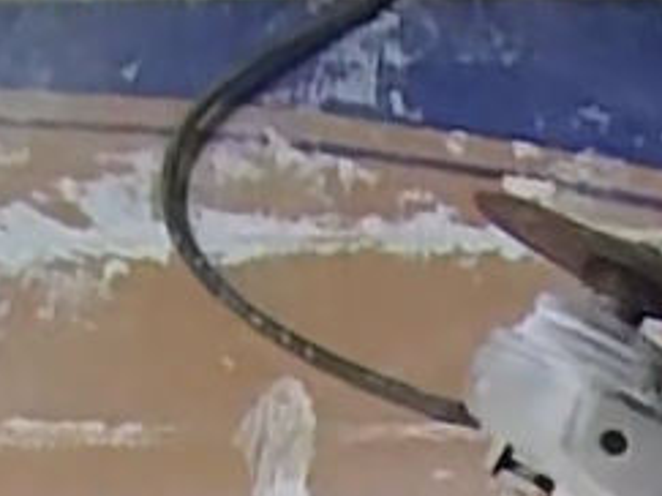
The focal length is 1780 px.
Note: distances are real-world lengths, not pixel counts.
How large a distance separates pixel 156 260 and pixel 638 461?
0.221 meters

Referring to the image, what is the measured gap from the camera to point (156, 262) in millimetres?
637

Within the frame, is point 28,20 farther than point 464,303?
Yes

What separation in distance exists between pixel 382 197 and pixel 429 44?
0.279 feet

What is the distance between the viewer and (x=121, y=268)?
2.091ft

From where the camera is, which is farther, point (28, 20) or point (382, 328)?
point (28, 20)

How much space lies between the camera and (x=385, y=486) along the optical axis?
57.6cm

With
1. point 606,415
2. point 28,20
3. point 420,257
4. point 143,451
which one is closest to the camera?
point 606,415

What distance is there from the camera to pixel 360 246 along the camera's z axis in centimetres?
65.5

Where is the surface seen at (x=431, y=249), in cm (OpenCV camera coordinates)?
(3.7, 0.0, 65.8)

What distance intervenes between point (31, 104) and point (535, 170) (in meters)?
0.196

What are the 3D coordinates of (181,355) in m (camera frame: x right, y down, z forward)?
(-0.052, 0.037, 0.614)

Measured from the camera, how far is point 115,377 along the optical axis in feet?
1.981

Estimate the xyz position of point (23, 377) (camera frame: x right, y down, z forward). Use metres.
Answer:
(-0.104, 0.044, 0.598)

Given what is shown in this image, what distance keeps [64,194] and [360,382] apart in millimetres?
141

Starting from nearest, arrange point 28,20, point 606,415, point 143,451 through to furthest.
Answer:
point 606,415, point 143,451, point 28,20

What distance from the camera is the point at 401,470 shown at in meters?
0.581

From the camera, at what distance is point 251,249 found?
0.646m

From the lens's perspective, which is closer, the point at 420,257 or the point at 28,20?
the point at 420,257

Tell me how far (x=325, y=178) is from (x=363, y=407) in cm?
11.3

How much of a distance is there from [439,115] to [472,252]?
73 millimetres

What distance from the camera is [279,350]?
2.007ft

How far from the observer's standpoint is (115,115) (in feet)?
2.256
